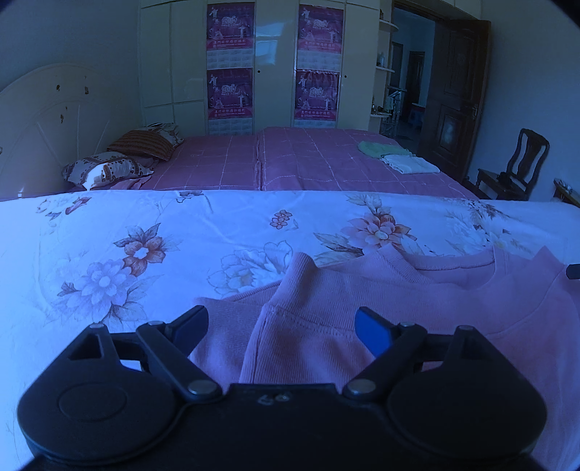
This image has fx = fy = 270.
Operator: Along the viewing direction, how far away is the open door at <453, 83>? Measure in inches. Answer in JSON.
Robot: {"estimate_in": 88.3}
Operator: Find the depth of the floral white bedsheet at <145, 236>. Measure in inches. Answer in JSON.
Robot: {"estimate_in": 11.7}
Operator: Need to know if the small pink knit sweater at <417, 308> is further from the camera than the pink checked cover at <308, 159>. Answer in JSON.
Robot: {"estimate": false}
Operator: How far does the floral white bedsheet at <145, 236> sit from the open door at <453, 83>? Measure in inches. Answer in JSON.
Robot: {"estimate_in": 135.3}
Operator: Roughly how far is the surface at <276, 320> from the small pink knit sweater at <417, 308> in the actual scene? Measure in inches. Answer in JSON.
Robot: {"estimate_in": 5.1}
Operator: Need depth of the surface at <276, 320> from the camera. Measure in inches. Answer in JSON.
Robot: {"estimate_in": 7.8}
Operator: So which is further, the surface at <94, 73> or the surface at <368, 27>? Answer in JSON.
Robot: {"estimate": "surface at <368, 27>"}
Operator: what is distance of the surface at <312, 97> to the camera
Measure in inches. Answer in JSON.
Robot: {"estimate_in": 83.5}
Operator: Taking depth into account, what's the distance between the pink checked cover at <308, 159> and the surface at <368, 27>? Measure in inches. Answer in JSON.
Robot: {"estimate_in": 68.6}
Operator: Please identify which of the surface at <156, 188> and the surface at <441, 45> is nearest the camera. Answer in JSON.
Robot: {"estimate": "surface at <156, 188>"}
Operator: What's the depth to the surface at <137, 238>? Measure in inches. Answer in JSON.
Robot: {"estimate_in": 11.5}
